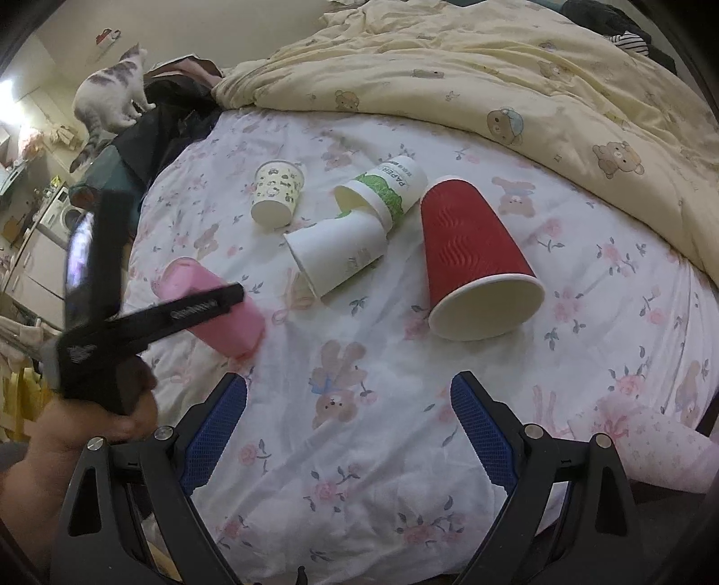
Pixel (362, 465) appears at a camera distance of 7 inches.
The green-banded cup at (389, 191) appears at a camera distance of 10 inches.
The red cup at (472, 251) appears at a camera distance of 7 inches.
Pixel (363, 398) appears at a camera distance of 8 inches.
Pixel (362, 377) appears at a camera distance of 9 inches.
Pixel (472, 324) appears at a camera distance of 8 inches.
